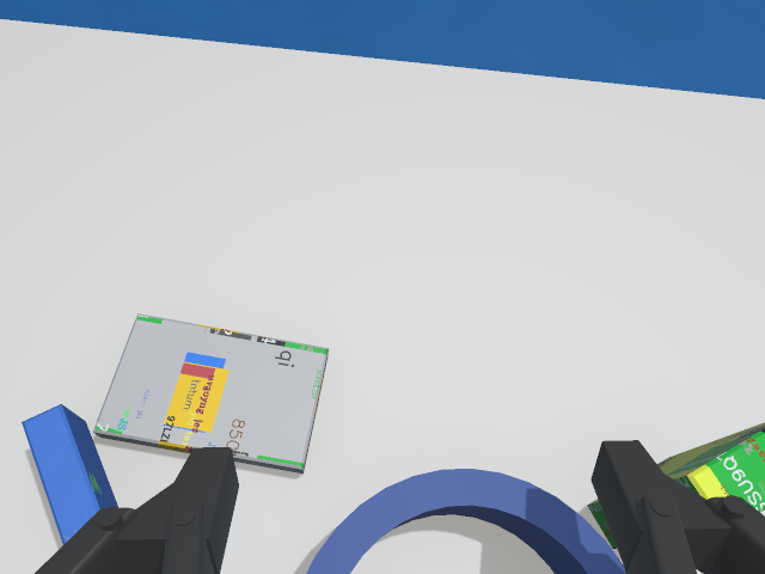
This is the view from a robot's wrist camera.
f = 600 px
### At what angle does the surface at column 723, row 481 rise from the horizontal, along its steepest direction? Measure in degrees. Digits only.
0

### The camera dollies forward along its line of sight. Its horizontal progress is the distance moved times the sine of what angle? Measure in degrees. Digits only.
27

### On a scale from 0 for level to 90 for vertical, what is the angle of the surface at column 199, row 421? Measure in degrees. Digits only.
0

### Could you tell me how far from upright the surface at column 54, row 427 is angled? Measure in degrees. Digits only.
90

